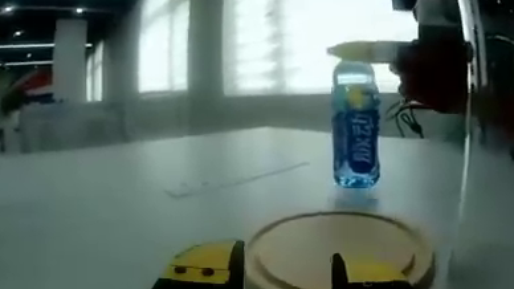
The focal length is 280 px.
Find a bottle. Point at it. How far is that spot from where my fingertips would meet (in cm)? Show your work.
Where the fingertips would meet: pixel (290, 234), depth ≈ 12.4 cm
Bottle: pixel (355, 96), depth ≈ 38.3 cm
Ahead = object depth − fingertip depth = 38.3 − 12.4 = 25.9 cm
Right of the fingertips ≈ 8.6 cm
Down from the fingertips ≈ -9.2 cm
Distance = √(ahead² + right² + down²) = √(25.9² + 8.6² + (-9.2)²) = 28.8 cm
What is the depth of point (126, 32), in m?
4.24
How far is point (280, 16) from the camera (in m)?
1.92
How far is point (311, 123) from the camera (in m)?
1.81
